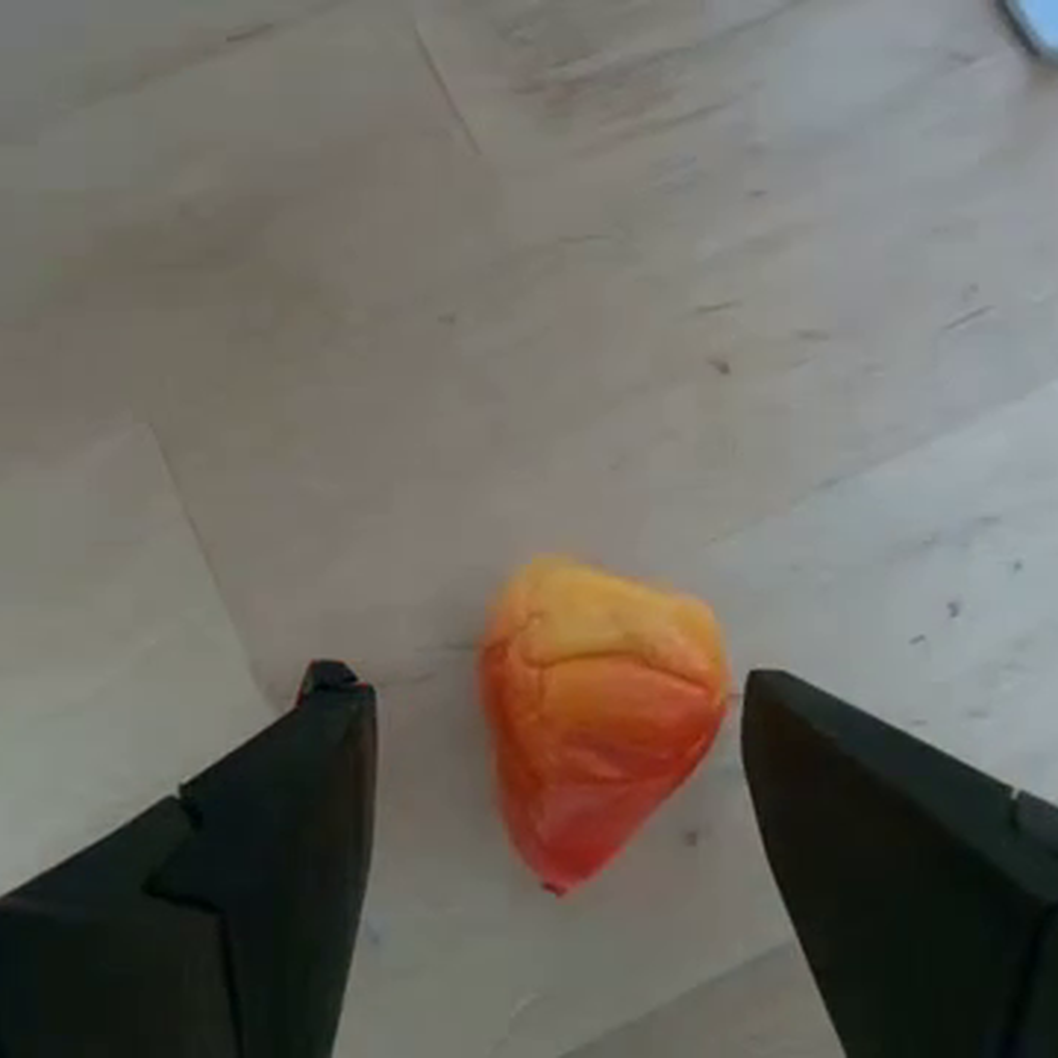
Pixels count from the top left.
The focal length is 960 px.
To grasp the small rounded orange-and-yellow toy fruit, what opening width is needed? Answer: 0.024 m
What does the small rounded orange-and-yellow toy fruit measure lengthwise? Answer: 0.035 m
